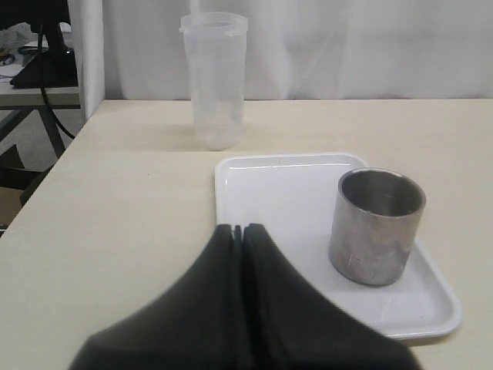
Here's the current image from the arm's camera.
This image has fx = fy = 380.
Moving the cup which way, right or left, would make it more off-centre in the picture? right
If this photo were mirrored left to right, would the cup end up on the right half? no
